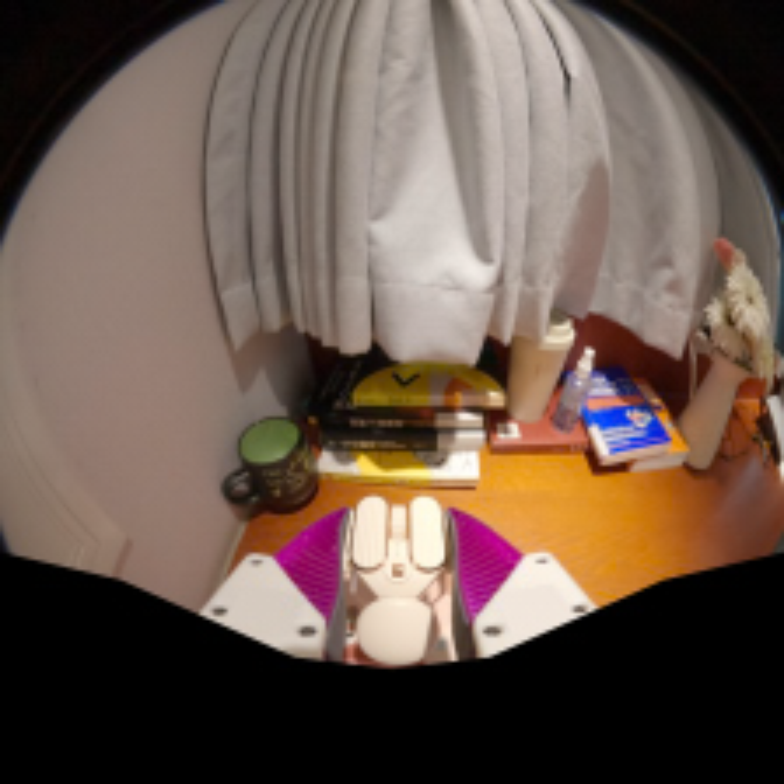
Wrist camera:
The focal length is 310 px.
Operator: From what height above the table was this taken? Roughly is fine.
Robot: approximately 13 in
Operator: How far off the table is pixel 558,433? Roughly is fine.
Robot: approximately 1 in
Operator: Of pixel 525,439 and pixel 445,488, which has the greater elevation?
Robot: pixel 525,439
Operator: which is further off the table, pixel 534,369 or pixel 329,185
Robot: pixel 329,185
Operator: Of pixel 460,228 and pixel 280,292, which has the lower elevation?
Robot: pixel 280,292
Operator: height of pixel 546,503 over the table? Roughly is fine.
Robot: approximately 0 in
